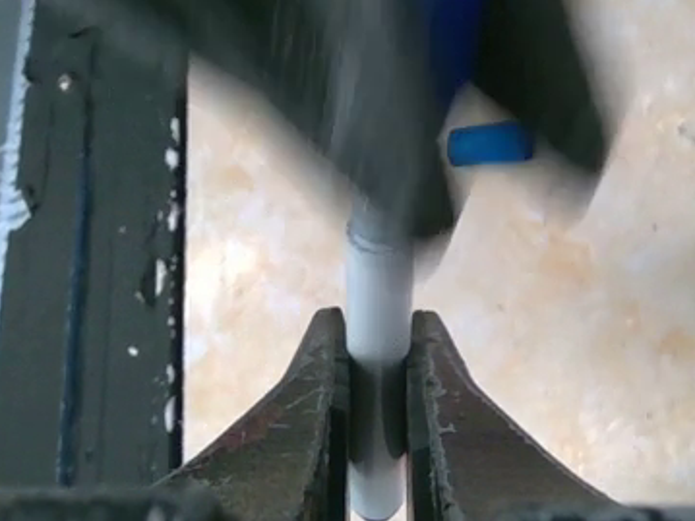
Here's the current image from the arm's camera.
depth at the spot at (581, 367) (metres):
0.280
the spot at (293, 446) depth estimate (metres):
0.089
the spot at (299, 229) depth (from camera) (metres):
0.363
